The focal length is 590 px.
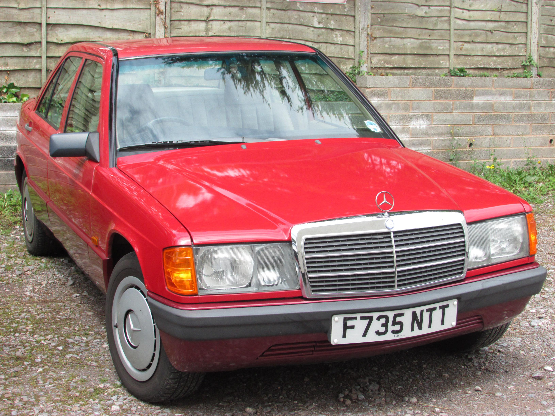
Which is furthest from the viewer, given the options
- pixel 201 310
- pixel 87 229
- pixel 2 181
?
pixel 2 181

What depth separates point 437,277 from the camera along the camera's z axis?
8.38 ft

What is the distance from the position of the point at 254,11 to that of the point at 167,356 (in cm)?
548

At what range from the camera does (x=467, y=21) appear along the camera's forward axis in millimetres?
7953

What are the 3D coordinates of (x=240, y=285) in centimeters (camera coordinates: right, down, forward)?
(-15, 31, 234)

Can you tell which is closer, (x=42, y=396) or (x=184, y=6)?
(x=42, y=396)

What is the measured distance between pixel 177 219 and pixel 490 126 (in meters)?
6.31

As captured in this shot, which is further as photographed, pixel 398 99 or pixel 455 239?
pixel 398 99

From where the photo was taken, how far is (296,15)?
23.7 feet

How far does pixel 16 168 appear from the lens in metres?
5.11

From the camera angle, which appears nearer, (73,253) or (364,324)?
(364,324)

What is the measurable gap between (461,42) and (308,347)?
21.8 ft

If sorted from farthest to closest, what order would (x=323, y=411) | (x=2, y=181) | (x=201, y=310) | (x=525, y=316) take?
(x=2, y=181)
(x=525, y=316)
(x=323, y=411)
(x=201, y=310)

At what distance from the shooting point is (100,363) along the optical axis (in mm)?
3193

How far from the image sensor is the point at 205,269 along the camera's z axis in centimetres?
231

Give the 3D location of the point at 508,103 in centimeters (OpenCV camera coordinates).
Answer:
(303, -137, 778)

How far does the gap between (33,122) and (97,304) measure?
5.00 ft

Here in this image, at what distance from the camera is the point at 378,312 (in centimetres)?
240

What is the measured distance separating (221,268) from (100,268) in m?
1.06

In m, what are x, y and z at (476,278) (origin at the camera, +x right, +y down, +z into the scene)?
(0.89, 0.31, 2.65)

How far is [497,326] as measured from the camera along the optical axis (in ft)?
9.66

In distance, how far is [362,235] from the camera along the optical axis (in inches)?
94.8

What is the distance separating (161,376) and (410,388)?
1.24 m
